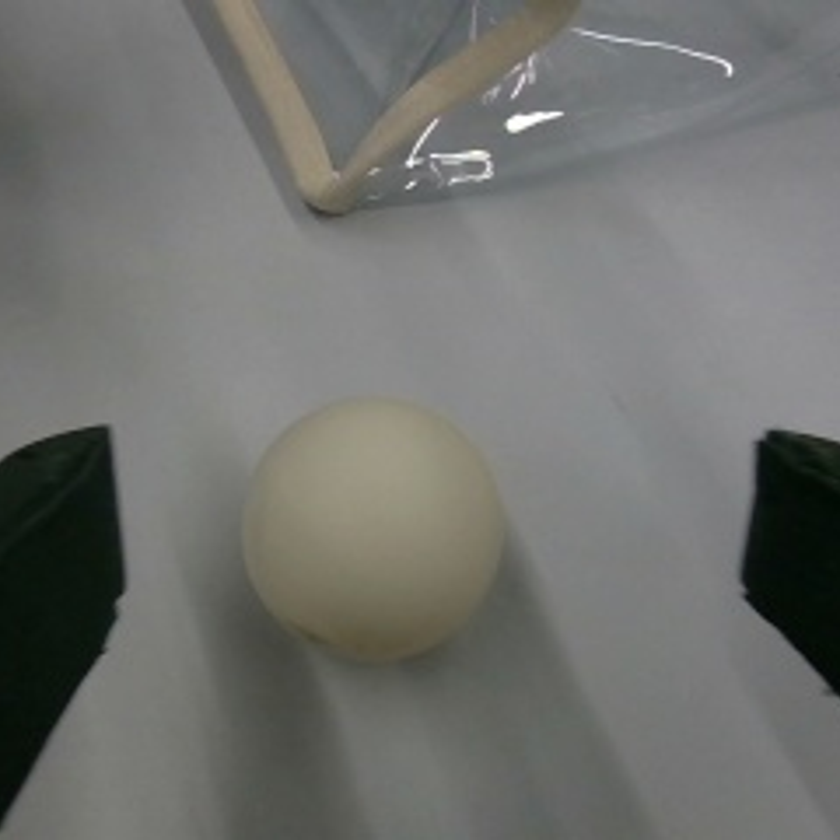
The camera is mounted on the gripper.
Set the gripper width for the ball: how wide is it? Reply in plain English. Answer: The estimated width of the ball is 3.8 centimetres.
Checking: how far is the ball from my camera right now? Reply in plain English. Answer: The photo places the ball at a depth of 10.1 centimetres.
